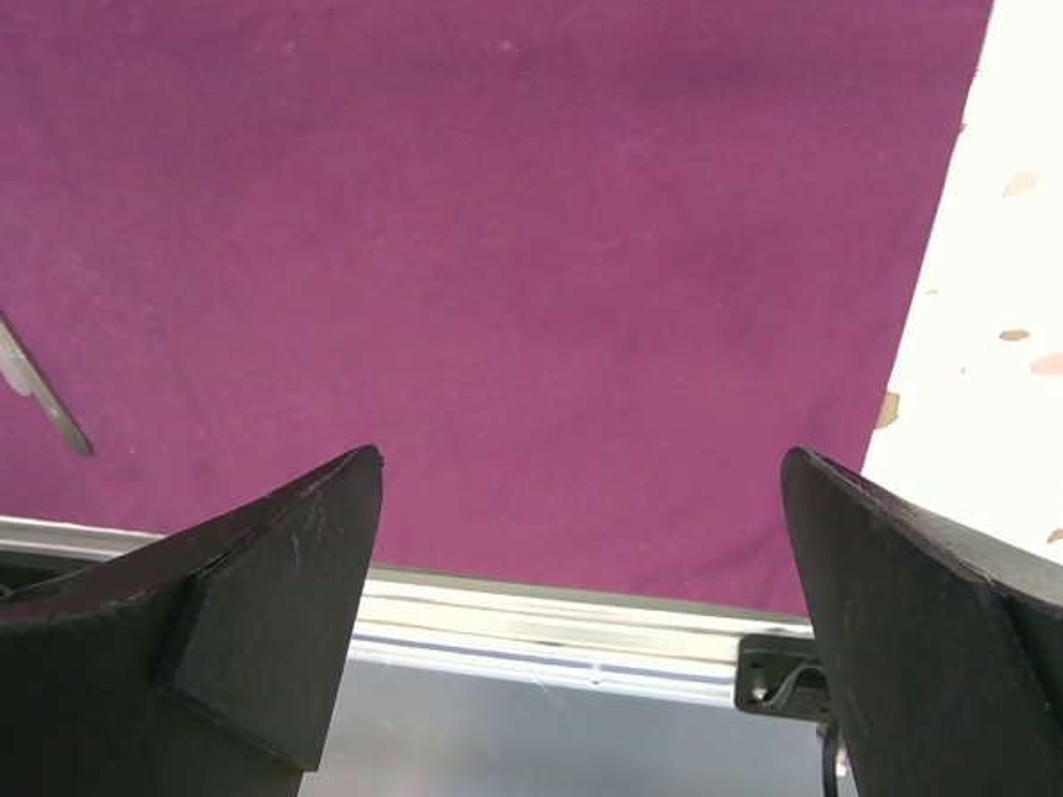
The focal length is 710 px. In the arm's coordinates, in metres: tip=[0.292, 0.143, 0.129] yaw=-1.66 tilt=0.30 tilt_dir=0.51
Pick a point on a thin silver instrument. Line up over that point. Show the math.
Thin silver instrument: at (25, 377)
Where the gripper would land: (644, 228)
Gap right in the picture ≈ -0.311 m
Gap up in the picture ≈ -0.103 m
Picture right, in the arm's axes = (cos(yaw), sin(yaw)) = (cos(-1.66), sin(-1.66)) = (-0.089, -0.996)
Picture up, in the arm's axes = (-sin(yaw), cos(yaw)) = (0.996, -0.089)
Move = gap right * picture right + gap up * picture up = -0.311 * (-0.089, -0.996) + (-0.103) * (0.996, -0.089) = (-0.075, 0.319) m
Target = tip + move = (0.292, 0.143) + (-0.075, 0.319) = (0.217, 0.462) m
Length of the move = sqrt((-0.075)^2 + 0.319^2) = 0.328 m
Lined up before the move (within 0.02 m)? 0.328 >= 0.02, so no
